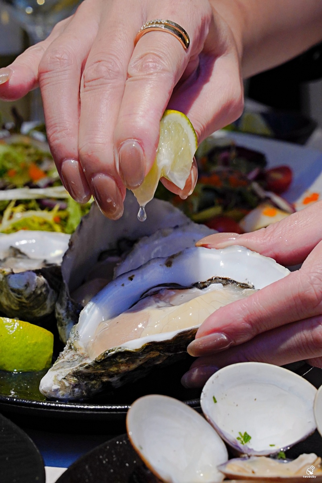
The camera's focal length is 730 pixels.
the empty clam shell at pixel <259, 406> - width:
1.5 inches
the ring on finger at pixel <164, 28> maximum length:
0.8 inches
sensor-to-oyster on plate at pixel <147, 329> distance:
11.6 inches
